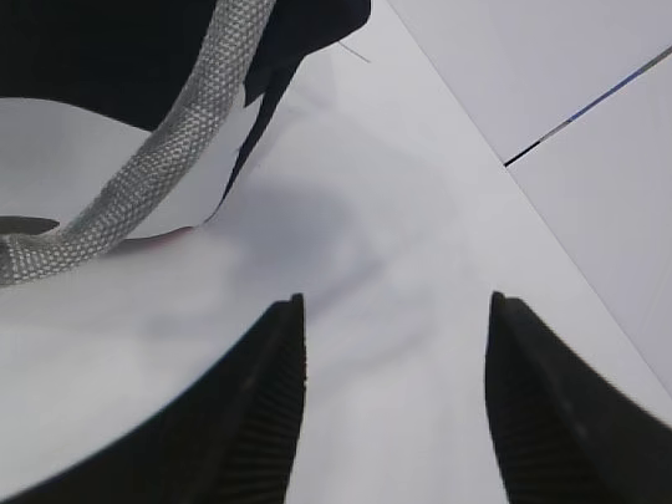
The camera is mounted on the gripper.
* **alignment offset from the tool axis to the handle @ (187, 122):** Left: 6.2 cm, up: 2.0 cm
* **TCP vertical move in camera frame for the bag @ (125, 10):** Up
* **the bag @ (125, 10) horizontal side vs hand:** Left
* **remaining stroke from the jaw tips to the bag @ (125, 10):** 9.5 cm
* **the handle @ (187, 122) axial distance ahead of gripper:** 8.4 cm
